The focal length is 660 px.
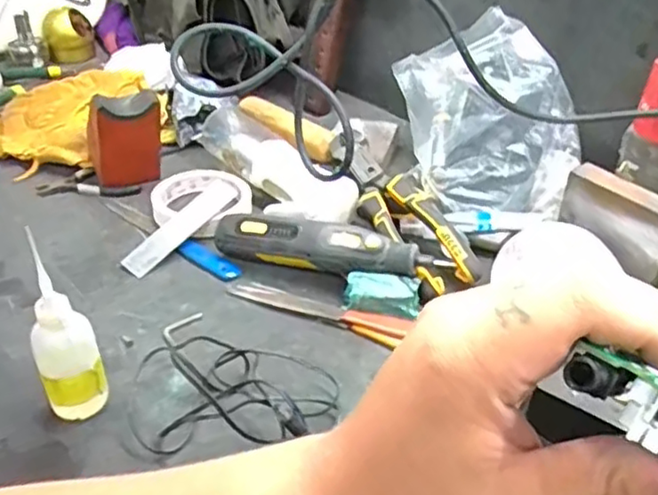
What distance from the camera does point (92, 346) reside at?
40.8 cm

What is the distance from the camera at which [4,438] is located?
1.369ft

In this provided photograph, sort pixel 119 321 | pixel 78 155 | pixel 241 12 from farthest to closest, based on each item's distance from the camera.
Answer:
pixel 241 12 > pixel 78 155 > pixel 119 321

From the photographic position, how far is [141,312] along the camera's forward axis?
520 millimetres

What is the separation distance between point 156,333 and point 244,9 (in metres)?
0.470

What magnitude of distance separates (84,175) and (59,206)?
0.052 m

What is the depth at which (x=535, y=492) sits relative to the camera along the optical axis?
209 mm

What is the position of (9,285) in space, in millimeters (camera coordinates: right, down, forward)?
(-261, 31, 537)

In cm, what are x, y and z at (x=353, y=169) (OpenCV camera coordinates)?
(2.3, -7.3, 62.1)

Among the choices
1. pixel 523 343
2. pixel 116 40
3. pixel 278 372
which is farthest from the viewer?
pixel 116 40

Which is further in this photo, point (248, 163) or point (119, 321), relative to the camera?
point (248, 163)

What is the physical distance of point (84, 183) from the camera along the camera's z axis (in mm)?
667

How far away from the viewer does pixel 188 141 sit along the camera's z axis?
75.2 cm

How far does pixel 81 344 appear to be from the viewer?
0.401 m

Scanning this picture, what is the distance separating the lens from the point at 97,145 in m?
0.671

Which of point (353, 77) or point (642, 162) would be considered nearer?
point (642, 162)

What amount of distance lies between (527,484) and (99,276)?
44.0cm

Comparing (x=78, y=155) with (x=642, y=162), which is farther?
(x=78, y=155)

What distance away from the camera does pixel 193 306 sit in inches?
20.68

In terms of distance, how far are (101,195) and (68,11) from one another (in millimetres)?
392

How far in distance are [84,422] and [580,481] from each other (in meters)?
0.330

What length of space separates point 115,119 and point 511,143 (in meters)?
0.377

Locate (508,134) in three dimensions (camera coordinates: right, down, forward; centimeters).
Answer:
(16.7, -10.5, 61.5)
